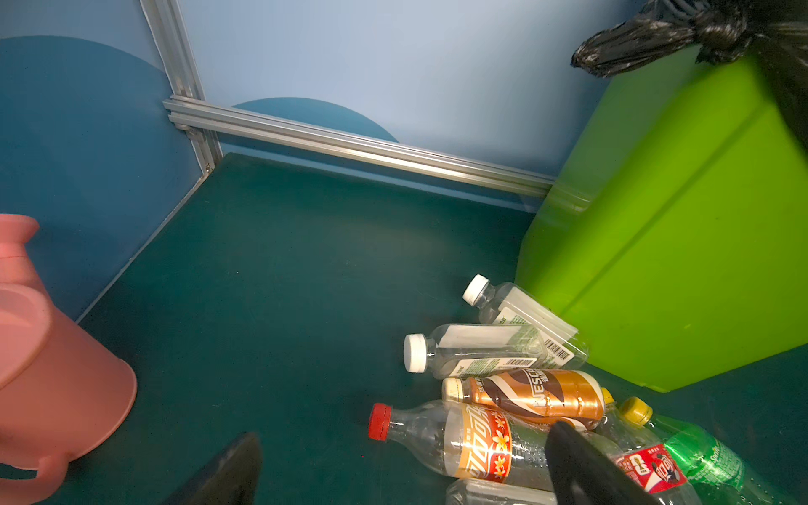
1. Does the pink watering can at (68,388) appear somewhere other than right of the photo's centre?
(1) yes
(2) no
(1) yes
2. Should an alarm that triggers when the pink watering can at (68,388) is right of the gripper in the camera view stay silent?
(1) no
(2) yes
(2) yes
3. If depth is the z coordinate along the optical axis, pointing away from the lens, is the depth of the pink watering can at (68,388) higher than that of the white-capped bottle at (506,306)?
(1) no
(2) yes
(1) no
4. In a camera coordinate system whose z axis points into the scene, would the pink watering can at (68,388) sit at a lower z than the white-capped bottle at (506,306)?
(1) yes
(2) no
(1) yes
